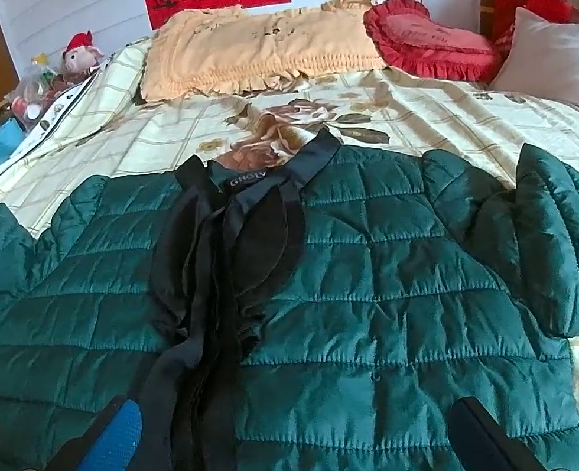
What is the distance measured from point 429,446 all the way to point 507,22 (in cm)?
128.3

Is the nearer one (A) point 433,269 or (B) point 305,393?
(B) point 305,393

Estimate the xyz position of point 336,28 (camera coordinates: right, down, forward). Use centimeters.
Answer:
(12.7, -58.5, 89.6)

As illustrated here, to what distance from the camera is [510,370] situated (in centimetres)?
16.5

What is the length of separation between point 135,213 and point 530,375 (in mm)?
341

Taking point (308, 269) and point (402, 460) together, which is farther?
point (308, 269)

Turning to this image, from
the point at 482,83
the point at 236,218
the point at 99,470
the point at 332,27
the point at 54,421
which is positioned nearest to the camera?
the point at 99,470

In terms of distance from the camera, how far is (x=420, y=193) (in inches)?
11.58

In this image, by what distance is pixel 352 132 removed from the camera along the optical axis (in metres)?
0.48

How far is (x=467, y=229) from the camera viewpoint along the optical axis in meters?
0.25

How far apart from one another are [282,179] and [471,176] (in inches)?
6.73

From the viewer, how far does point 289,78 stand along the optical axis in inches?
34.71

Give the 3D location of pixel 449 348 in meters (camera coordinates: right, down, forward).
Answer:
(0.092, 0.062, 0.185)

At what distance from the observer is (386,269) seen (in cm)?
24.1

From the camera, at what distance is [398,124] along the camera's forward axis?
1.594ft

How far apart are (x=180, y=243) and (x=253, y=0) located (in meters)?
1.12

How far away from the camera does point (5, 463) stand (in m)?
0.15

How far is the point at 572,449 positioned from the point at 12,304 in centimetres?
43.1

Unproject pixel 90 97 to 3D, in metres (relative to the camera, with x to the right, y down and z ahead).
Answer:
(-0.567, -0.425, 0.891)

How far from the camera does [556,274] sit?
0.18m

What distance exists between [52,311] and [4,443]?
115mm

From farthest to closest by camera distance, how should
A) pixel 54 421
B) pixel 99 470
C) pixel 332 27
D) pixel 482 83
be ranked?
pixel 332 27 → pixel 482 83 → pixel 54 421 → pixel 99 470

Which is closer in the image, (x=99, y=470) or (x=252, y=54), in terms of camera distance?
(x=99, y=470)
